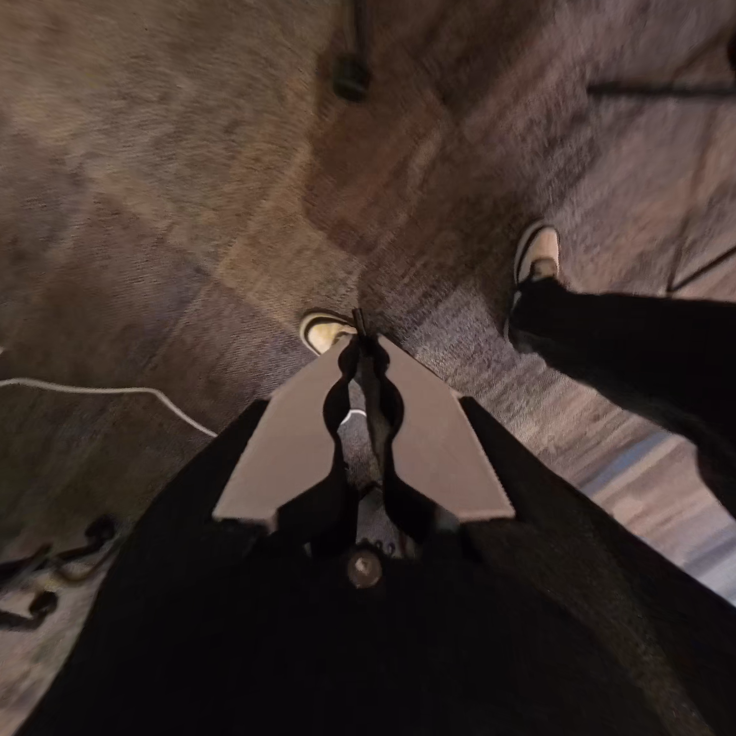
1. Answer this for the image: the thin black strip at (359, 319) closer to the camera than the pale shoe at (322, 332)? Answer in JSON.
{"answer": true}
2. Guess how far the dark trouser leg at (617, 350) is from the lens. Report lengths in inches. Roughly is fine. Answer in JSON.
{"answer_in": 18}
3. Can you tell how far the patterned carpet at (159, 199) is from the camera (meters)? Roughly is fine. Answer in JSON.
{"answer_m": 0.61}
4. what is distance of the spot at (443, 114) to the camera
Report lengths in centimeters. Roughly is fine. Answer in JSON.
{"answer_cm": 62}
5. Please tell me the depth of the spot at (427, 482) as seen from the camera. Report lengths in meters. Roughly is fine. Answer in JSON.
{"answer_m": 0.07}
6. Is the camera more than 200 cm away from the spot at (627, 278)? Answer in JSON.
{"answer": false}
